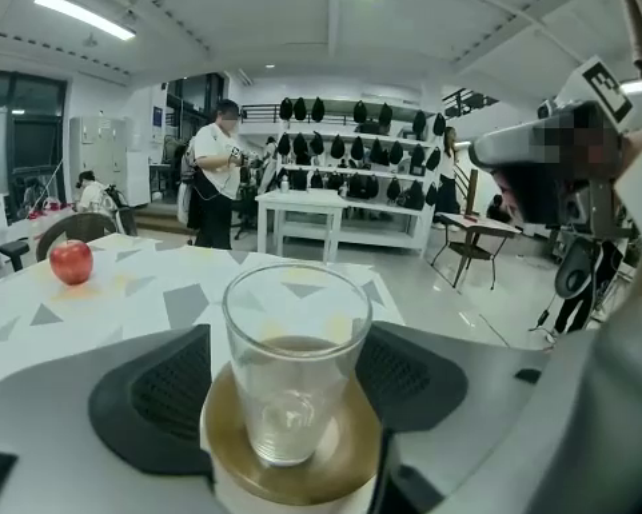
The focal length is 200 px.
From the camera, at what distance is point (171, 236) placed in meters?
2.330

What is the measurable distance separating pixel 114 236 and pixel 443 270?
2.931 meters

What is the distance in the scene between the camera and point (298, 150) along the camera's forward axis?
210.5 centimetres

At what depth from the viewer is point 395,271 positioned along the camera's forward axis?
2253mm

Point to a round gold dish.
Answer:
[319, 469]

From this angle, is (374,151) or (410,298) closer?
(410,298)

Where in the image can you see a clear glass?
[292,359]

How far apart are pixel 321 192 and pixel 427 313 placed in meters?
1.374

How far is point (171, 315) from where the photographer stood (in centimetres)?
21.9

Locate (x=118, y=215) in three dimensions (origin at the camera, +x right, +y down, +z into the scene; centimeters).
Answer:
(-236.7, -41.6, 160.9)

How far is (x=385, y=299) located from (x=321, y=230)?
244.8 centimetres

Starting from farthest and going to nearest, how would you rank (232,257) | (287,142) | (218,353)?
(287,142), (232,257), (218,353)

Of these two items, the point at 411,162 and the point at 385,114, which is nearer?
the point at 385,114

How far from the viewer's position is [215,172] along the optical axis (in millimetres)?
1329

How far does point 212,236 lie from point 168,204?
246.7 centimetres

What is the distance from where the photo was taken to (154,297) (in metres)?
0.239

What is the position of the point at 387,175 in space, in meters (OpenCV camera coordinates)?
(0.828, -0.954, 2.293)

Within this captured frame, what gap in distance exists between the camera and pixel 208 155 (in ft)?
4.075

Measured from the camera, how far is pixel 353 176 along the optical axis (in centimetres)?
234.8
